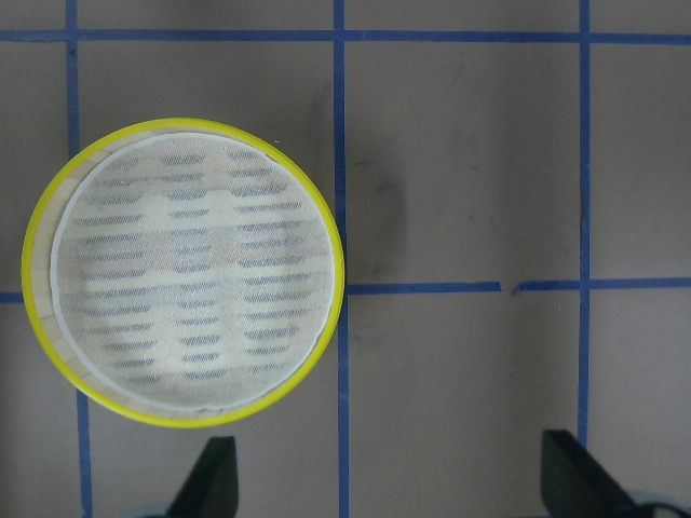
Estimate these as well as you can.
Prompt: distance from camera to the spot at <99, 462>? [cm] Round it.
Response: 47 centimeters

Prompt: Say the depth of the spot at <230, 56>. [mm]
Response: 456 millimeters

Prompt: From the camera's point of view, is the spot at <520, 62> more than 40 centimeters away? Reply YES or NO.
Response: YES

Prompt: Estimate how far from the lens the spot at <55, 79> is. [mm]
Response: 447 millimeters

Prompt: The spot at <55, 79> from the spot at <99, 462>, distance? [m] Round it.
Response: 0.36 meters

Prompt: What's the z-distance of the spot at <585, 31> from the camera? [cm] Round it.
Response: 47 centimeters

